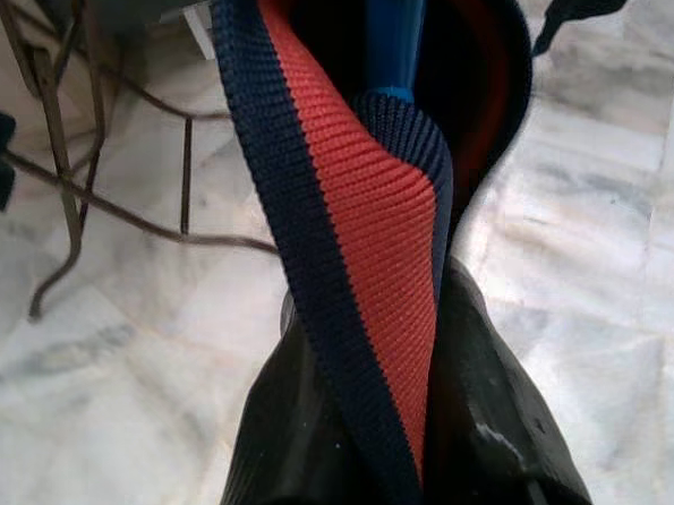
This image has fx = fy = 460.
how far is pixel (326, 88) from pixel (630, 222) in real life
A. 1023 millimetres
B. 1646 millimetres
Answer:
A. 1023 millimetres
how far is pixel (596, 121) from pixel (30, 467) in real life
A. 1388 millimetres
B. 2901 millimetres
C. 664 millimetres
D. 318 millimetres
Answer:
A. 1388 millimetres
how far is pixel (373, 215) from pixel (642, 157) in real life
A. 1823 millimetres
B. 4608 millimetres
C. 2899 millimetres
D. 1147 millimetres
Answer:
D. 1147 millimetres
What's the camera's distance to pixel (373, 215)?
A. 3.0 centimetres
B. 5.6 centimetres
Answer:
B. 5.6 centimetres
